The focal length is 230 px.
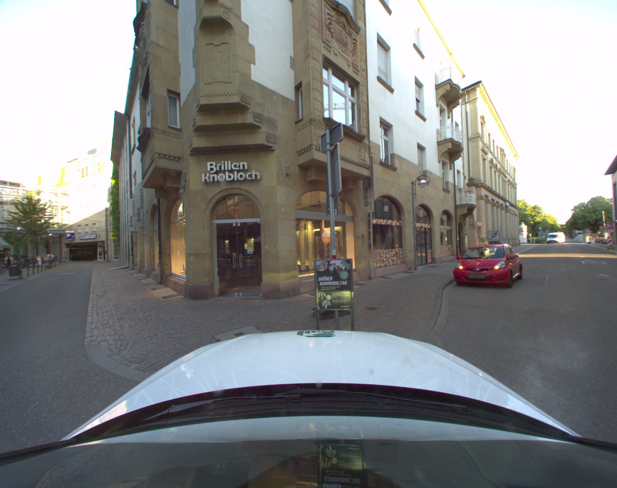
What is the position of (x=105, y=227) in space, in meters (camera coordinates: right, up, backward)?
(-31.13, 2.28, -34.68)

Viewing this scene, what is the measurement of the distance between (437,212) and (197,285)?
14.7m

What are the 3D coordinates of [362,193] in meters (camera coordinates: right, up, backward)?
(2.01, 1.97, -9.40)

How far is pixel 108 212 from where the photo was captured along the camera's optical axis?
34.6 m

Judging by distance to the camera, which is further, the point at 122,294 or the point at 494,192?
the point at 494,192

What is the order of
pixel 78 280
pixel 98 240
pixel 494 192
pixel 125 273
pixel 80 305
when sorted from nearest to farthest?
1. pixel 80 305
2. pixel 78 280
3. pixel 125 273
4. pixel 494 192
5. pixel 98 240

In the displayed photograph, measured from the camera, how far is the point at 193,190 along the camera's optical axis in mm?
6708

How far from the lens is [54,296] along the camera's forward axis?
8390 mm

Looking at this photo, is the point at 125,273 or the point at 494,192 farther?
the point at 494,192

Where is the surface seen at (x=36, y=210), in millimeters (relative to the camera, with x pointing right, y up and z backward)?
(-33860, 3832, -28313)

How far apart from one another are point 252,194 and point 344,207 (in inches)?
175

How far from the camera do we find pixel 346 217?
9.08 meters

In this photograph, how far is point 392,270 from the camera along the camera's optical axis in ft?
36.0

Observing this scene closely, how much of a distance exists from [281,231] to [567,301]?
7.29 meters

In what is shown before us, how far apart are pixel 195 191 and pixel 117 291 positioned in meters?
5.46

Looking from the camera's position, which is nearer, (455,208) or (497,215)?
(455,208)

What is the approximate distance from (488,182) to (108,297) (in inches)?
1331

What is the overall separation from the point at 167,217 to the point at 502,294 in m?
12.0

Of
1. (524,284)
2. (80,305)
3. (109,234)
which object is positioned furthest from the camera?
(109,234)

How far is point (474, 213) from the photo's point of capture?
2333cm

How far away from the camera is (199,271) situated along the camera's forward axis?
21.9 ft

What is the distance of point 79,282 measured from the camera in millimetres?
11940

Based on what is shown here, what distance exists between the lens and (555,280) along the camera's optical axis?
8.33 metres
